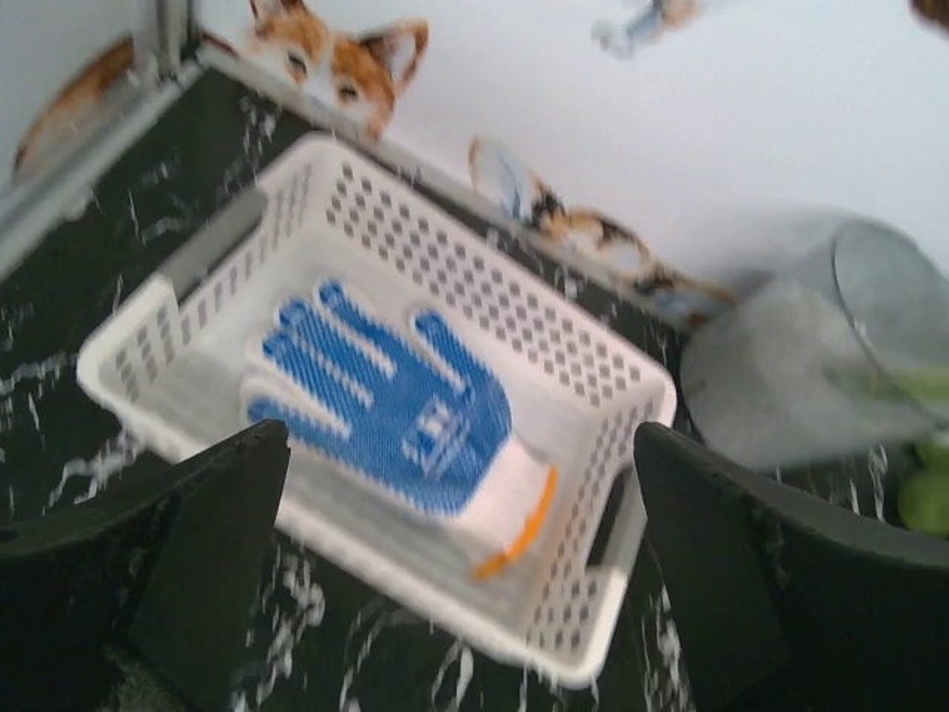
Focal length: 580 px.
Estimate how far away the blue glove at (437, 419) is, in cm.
38.9
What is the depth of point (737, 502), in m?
0.092
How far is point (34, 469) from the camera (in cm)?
30.7
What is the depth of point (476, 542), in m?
0.371
